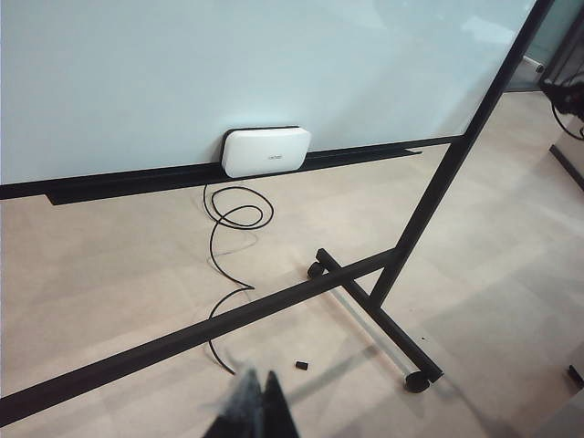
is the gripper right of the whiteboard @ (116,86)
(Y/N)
Y
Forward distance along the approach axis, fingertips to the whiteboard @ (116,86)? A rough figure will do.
35 cm
